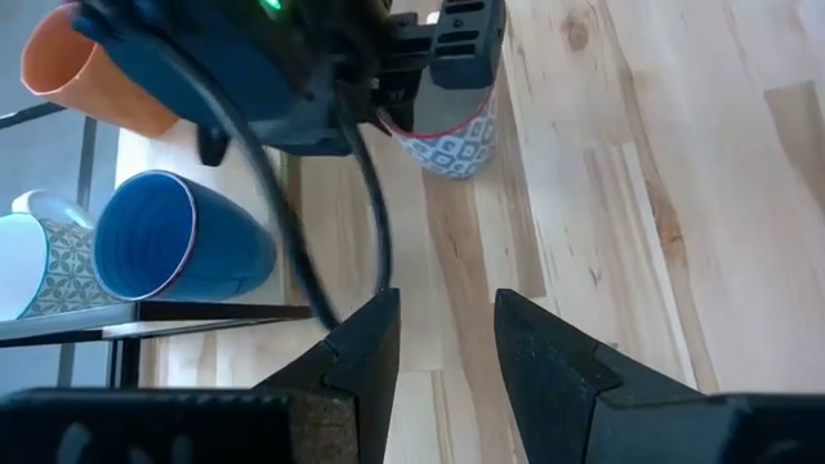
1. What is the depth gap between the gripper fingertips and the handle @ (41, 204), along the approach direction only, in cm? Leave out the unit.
21.1
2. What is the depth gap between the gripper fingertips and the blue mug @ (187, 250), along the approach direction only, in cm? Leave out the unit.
13.4
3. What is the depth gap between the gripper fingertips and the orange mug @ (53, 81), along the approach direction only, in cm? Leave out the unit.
28.8
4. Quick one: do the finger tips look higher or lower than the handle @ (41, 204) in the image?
lower
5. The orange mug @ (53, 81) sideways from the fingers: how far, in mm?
328 to the left
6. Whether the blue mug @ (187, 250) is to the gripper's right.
no
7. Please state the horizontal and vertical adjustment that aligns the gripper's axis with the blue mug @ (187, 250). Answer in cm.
14.8 to the left; 3.8 down
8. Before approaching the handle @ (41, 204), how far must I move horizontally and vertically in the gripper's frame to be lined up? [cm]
30.0 to the left; 3.1 down
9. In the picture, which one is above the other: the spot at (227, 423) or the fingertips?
the fingertips
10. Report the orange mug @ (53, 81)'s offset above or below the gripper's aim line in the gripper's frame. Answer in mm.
59 up
